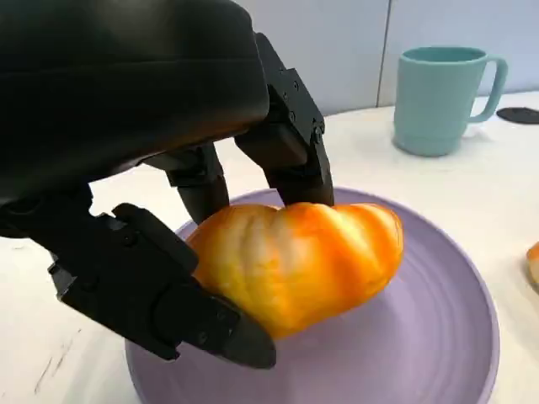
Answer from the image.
1. Depth of the plate at pixel column 422, row 344 from the viewer, in centimetres?
about 17.2 cm
2. Tell me the width of the mug at pixel column 439, row 82 in the real world. Give it in centimetres.
about 10.0 cm
3. distance camera the mug at pixel column 439, row 82
Give it in centimetres.
about 28.3 cm
4. From the plate at pixel column 422, row 344, how far is the mug at pixel column 439, row 82, in centimetres?
about 22.0 cm
